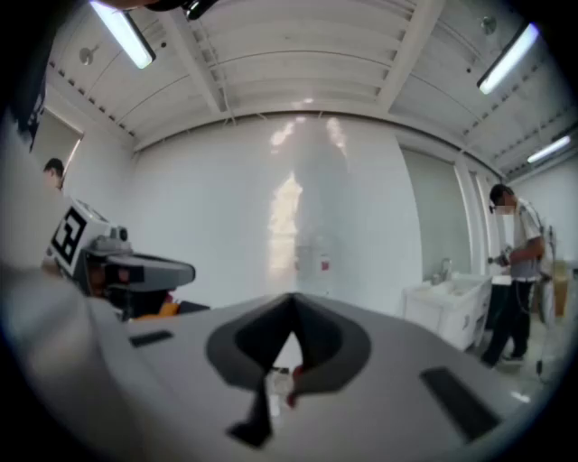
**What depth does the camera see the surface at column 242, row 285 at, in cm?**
About 106.2 centimeters

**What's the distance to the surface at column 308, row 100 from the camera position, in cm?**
About 116.9 centimeters

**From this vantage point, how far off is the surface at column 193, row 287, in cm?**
About 106.6 centimeters

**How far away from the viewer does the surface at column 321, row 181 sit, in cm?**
About 119.6 centimeters

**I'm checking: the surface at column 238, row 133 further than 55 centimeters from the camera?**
Yes

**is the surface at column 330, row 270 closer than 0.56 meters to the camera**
No

